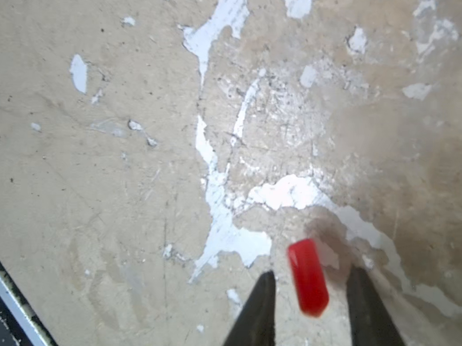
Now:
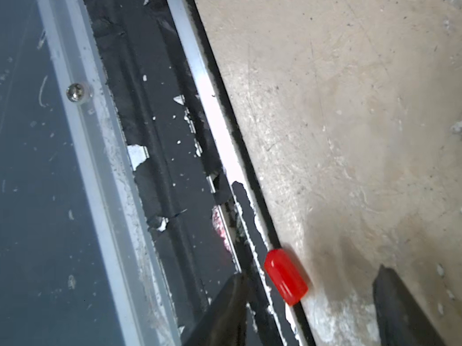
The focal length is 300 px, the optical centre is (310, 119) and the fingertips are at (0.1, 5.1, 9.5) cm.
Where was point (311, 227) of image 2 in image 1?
out of view
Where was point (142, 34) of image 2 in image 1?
out of view
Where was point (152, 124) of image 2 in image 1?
out of view
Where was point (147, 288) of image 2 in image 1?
out of view
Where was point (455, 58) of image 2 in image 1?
[142, 188]
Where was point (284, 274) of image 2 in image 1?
out of view
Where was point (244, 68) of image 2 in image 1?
[17, 259]
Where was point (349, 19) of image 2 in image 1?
[61, 184]
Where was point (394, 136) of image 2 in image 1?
[129, 279]
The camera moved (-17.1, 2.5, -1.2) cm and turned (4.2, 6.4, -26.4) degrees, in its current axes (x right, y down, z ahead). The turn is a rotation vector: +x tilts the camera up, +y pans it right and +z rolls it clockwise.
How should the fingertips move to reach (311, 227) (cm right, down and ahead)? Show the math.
In image 1: out of view, so can't triangulate
Depth ≈ 14.6 cm
Right of the camera ≈ 0.1 cm
Down from the camera ≈ 4.9 cm
From the fingertips = (right, down, depth) - fingertips = (0.1, 4.9, 14.6) - (0.1, 5.1, 9.5) = (0.0, -0.2, 5.1) cm
Is that point where the fingertips would close? no
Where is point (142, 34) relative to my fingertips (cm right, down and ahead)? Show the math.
In image 1: out of view, so can't triangulate
Depth ≈ 17.3 cm
Right of the camera ≈ -9.7 cm
Down from the camera ≈ -4.6 cm
From the fingertips = (right, down, depth) - fingertips = (-9.7, -4.6, 17.3) - (0.1, 5.1, 9.5) = (-9.8, -9.7, 7.8) cm
Is that point where the fingertips would close? no
